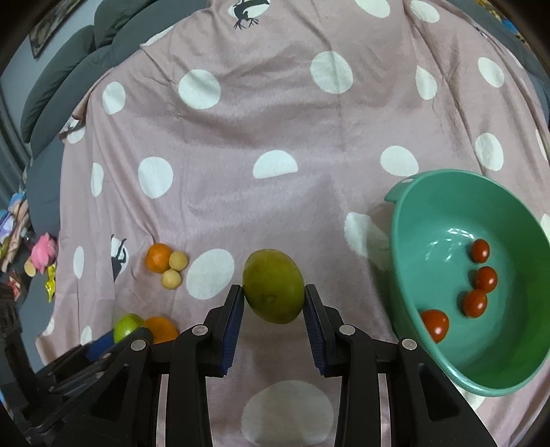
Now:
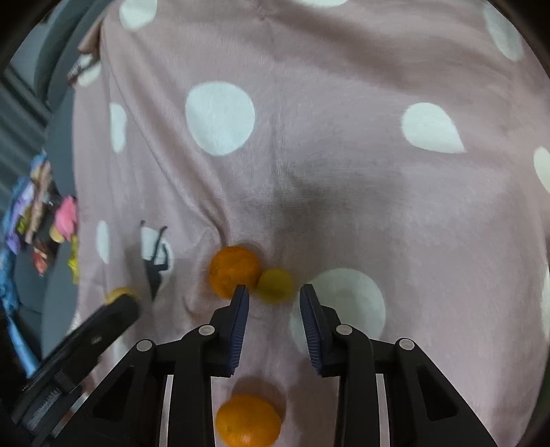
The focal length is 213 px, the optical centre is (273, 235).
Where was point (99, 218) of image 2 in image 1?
[77, 245]
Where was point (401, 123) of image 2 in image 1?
[253, 168]
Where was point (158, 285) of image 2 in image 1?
[119, 271]
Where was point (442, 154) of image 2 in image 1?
[272, 178]
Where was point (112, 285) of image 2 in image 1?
[84, 288]
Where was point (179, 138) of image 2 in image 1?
[134, 188]
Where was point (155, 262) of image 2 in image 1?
[118, 258]
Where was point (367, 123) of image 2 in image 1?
[231, 172]
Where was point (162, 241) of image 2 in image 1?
[123, 247]
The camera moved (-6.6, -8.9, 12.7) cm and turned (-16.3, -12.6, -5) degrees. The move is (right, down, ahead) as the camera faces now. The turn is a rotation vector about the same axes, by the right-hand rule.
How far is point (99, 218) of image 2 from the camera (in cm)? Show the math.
Match in image 1: (77, 245)
Lens distortion: too large to triangulate
Depth by eye ≈ 26.1 cm
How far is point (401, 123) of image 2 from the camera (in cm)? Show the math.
Match in image 1: (253, 168)
Lens distortion: too large to triangulate
Depth by eye ≈ 14.3 cm
